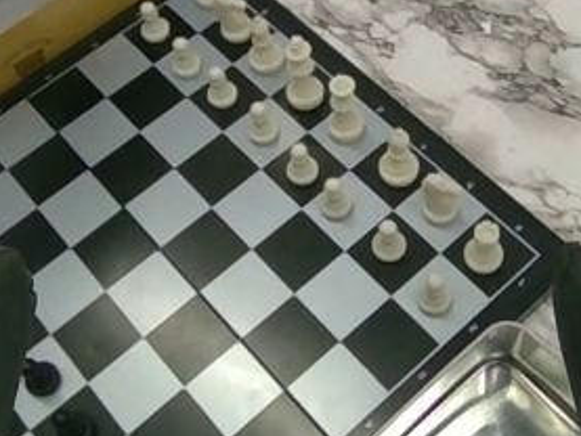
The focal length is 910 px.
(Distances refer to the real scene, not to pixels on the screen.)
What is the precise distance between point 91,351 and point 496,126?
232 millimetres

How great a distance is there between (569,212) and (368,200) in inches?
3.93

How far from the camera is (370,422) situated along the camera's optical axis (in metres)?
0.394

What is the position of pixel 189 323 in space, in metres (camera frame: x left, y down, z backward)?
(0.046, 0.048, -0.426)

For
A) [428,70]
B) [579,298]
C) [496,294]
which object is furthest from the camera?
[428,70]

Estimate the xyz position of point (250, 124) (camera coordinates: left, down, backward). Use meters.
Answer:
(0.020, -0.049, -0.472)

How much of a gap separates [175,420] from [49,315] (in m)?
0.082

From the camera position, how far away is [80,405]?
41.3 centimetres

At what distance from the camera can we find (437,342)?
0.407 meters

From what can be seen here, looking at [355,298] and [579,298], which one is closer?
[579,298]

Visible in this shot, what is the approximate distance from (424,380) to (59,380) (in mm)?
163

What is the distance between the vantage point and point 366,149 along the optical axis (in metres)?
0.457

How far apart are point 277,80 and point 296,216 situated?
0.084 metres

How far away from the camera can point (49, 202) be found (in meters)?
0.466

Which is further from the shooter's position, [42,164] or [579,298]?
[42,164]

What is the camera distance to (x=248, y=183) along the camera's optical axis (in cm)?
45.6

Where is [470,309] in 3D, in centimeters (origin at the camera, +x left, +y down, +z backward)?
(-8.1, 4.1, -41.2)

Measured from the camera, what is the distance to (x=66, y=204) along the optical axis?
1.524 feet

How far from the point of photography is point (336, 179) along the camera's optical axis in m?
0.452

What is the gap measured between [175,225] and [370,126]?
11.0 centimetres

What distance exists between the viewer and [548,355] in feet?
1.284

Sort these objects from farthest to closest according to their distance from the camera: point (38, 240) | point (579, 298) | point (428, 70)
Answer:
point (428, 70) → point (38, 240) → point (579, 298)

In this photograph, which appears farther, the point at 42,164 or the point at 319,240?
the point at 42,164
